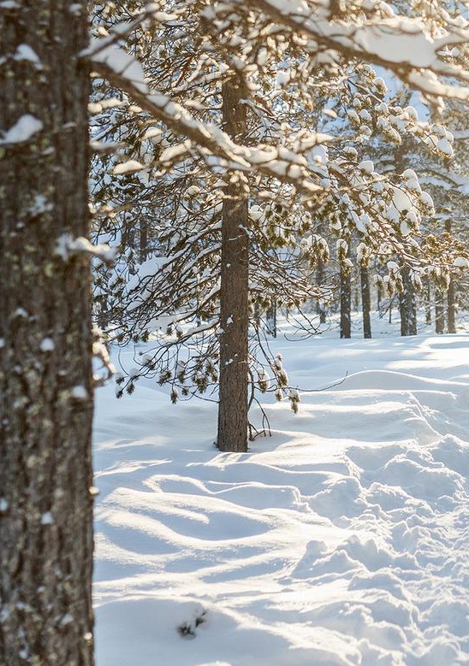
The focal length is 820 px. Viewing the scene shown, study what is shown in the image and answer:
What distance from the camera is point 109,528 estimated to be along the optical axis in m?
6.52

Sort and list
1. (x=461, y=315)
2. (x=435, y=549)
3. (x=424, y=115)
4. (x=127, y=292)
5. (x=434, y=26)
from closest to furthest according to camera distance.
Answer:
(x=434, y=26), (x=435, y=549), (x=127, y=292), (x=424, y=115), (x=461, y=315)

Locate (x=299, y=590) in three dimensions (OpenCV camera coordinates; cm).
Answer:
(45, 177, 568)

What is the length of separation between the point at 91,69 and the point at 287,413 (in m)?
8.80

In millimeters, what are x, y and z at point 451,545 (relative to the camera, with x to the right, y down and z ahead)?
(1768, 1733, 6821)

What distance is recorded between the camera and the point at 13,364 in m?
3.01

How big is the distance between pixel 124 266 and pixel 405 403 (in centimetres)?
470

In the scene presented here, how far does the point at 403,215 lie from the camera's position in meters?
6.18

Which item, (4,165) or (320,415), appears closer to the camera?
(4,165)

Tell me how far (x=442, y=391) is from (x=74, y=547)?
407 inches

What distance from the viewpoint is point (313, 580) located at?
5.89 metres

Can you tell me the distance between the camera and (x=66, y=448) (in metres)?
3.06

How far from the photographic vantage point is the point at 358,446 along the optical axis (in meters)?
9.62

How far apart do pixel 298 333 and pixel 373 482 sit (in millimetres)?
24683

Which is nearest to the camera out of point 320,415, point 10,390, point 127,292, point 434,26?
point 10,390

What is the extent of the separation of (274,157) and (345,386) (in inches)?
415

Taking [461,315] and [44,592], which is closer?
[44,592]

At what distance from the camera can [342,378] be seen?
47.2 ft

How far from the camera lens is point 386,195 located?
20.3ft

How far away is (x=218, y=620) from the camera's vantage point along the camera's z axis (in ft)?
16.2

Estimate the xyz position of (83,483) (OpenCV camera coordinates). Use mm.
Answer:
(-581, 578, 3134)

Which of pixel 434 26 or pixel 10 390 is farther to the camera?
pixel 434 26

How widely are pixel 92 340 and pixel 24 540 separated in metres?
0.81
